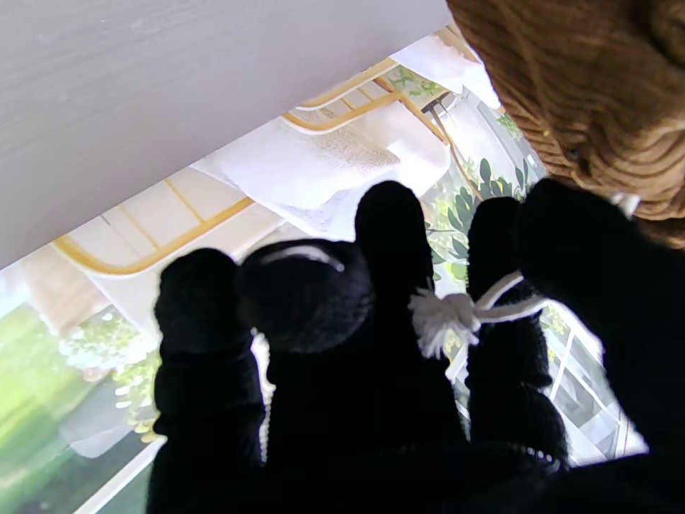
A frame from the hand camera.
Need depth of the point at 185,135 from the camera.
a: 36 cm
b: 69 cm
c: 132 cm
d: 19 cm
a
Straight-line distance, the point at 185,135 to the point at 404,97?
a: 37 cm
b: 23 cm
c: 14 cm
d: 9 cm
a
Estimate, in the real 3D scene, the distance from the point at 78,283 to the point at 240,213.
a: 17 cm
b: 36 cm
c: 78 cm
a
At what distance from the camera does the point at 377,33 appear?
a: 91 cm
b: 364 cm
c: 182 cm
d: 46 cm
d
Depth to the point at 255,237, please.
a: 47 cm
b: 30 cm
a
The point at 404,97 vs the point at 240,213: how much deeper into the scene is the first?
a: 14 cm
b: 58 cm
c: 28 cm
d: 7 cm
a
